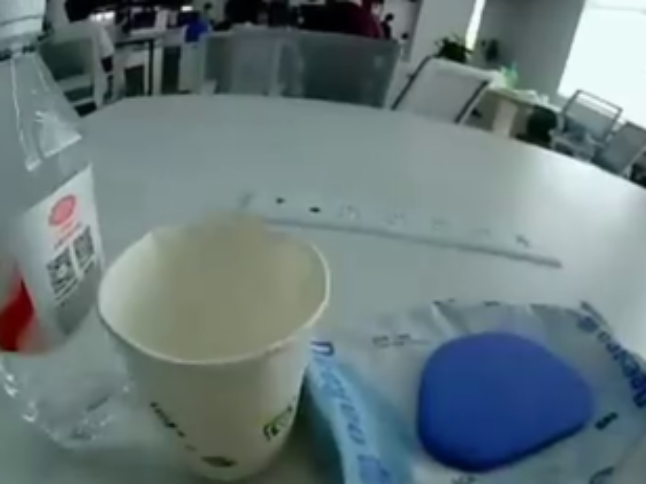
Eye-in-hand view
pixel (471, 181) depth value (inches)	16.5
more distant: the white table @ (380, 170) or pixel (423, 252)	white table @ (380, 170)
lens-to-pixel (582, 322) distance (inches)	8.5
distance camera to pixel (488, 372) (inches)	7.0
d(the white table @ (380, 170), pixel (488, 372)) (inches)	11.1
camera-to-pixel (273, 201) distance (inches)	13.7
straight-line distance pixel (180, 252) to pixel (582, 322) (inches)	9.2
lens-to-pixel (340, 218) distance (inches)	12.7
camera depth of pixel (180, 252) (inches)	6.0
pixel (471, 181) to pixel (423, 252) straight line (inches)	6.9
